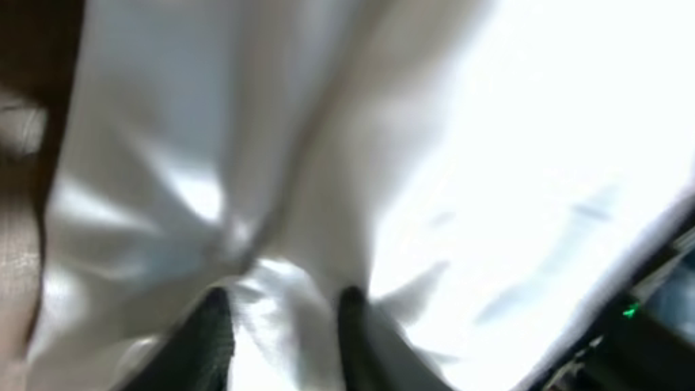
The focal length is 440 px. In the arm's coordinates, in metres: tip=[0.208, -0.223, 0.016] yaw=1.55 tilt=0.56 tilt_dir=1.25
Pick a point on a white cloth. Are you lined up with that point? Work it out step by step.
White cloth: at (283, 310)
Spot straight below the gripper: (254, 267)
Gap right in the image ≈ 0.004 m
Gap up in the image ≈ -0.013 m
Image right, in the arm's axes = (cos(yaw), sin(yaw)) = (cos(1.55), sin(1.55)) = (0.021, 1.000)
Image up, in the arm's axes = (-sin(yaw), cos(yaw)) = (-1.000, 0.021)
Move = gap right × image right + gap up × image up = 0.004 × (0.021, 1.000) + (-0.013) × (-1.000, 0.021) = (0.013, 0.004) m
Target = tip + move = (0.208, -0.223) + (0.013, 0.004) = (0.221, -0.219) m
Length of the move = √(0.013² + 0.004²) = 0.014 m
Lined up (within 0.02 m)? 0.014 < 0.02, so yes
